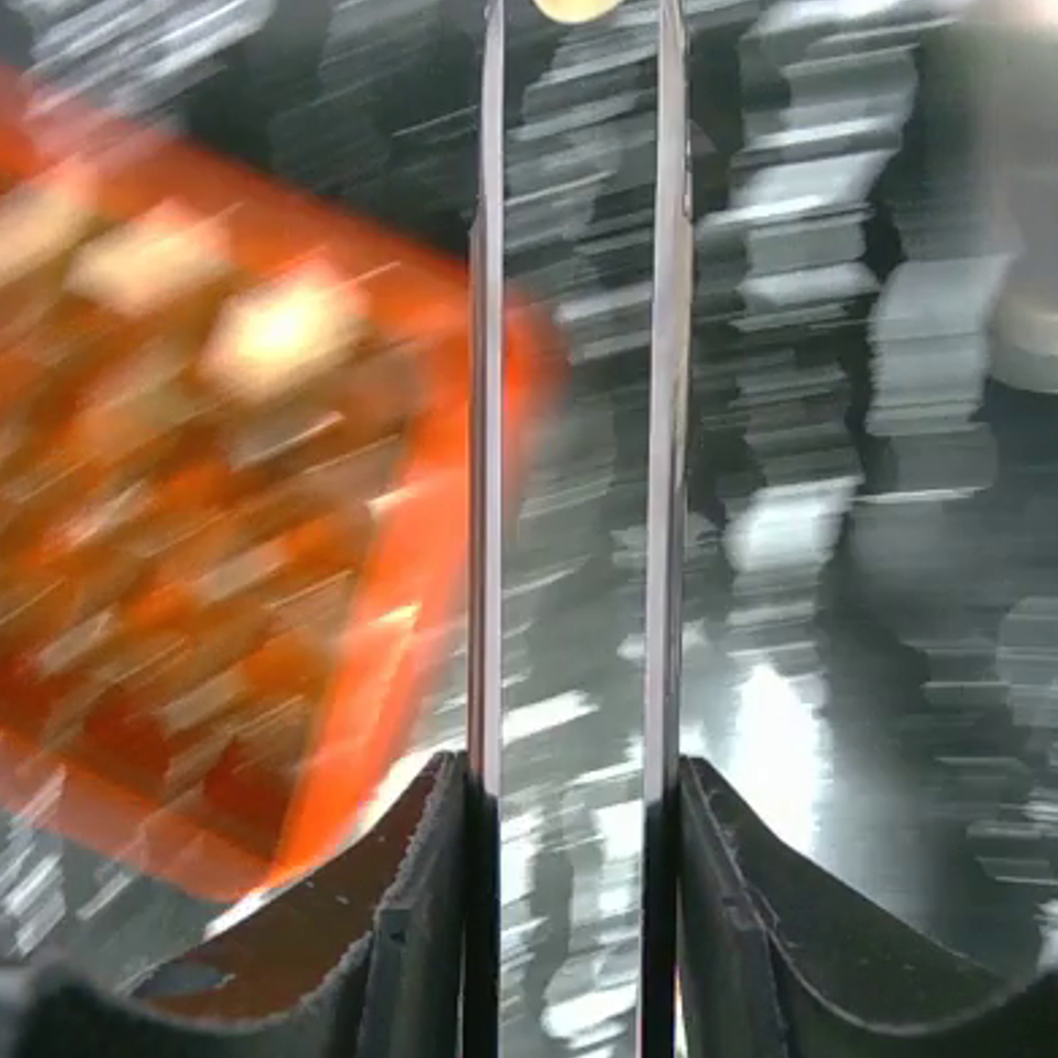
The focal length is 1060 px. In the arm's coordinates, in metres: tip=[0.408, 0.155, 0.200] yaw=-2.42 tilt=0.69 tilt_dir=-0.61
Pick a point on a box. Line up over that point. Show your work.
Box: at (115, 469)
Going straight down, the gripper lands at: (693, 581)
Offset right in the picture ≈ -0.185 m
Offset up in the picture ≈ 0.035 m
Picture right, in the arm's axes = (cos(yaw), sin(yaw)) = (cos(-2.42), sin(-2.42)) = (-0.751, -0.661)
Picture up, in the arm's axes = (-sin(yaw), cos(yaw)) = (0.661, -0.751)
Move = offset right × picture right + offset up × picture up = -0.185 × (-0.751, -0.661) + 0.035 × (0.661, -0.751) = (0.162, 0.096) m
New position = tip + move = (0.408, 0.155) + (0.162, 0.096) = (0.570, 0.251) m
Distance to move = √(0.162² + 0.096²) = 0.188 m
Lined up before the move (within 0.02 m)? 0.188 ≥ 0.02, so no
